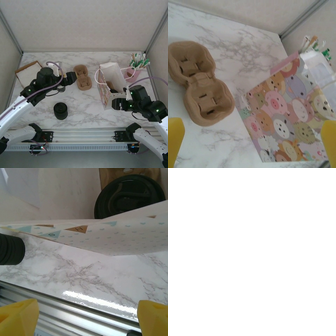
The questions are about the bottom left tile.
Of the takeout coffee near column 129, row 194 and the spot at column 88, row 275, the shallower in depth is the takeout coffee near column 129, row 194.
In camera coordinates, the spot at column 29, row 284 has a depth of 15.8 inches.
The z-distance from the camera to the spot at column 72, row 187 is 6.7 inches.
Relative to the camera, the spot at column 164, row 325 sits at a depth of 2.4 inches.
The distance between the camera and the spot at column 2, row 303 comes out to 17.6 inches.
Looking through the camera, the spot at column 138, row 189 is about 6.3 inches away.
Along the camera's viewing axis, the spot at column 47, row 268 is 14.9 inches out.
